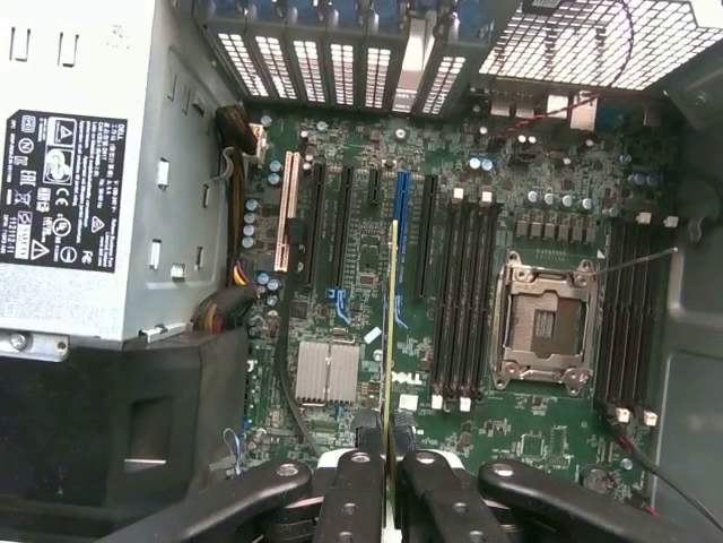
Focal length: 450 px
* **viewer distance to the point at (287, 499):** 93 mm.
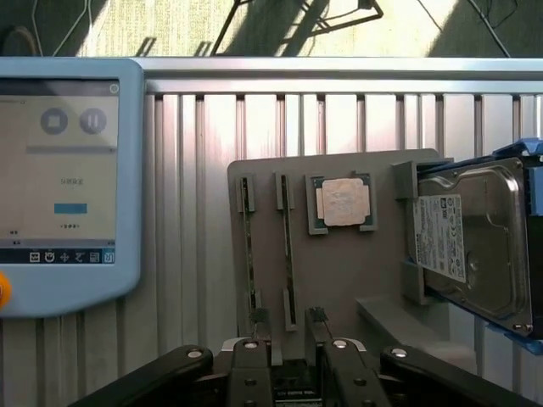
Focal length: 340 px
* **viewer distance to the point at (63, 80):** 295 mm.
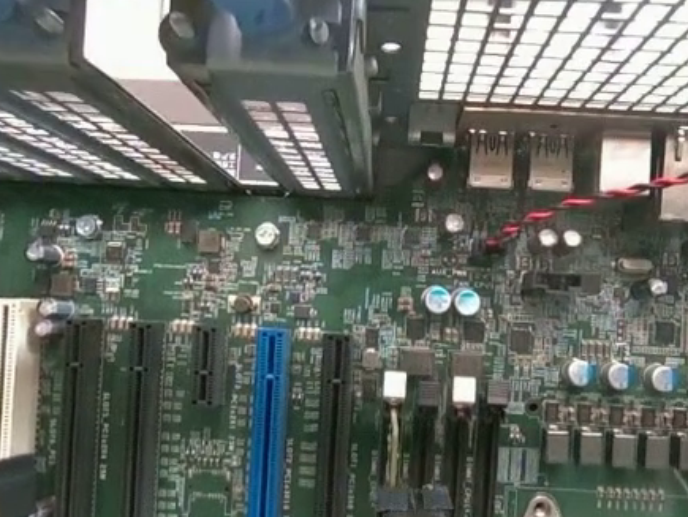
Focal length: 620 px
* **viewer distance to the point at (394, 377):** 179 mm.
